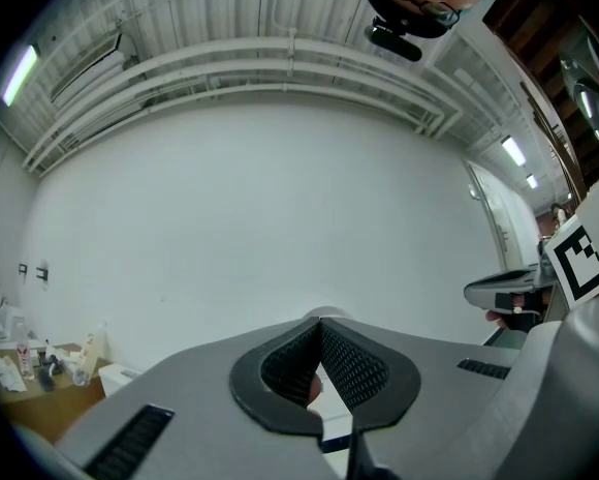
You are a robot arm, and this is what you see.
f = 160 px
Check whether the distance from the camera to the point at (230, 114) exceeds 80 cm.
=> yes
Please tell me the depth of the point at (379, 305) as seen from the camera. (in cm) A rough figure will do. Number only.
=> 66
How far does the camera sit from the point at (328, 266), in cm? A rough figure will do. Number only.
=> 70
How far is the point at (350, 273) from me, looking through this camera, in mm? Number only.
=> 699
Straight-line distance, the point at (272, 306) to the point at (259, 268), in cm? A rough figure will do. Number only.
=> 17
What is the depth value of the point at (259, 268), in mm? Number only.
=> 674
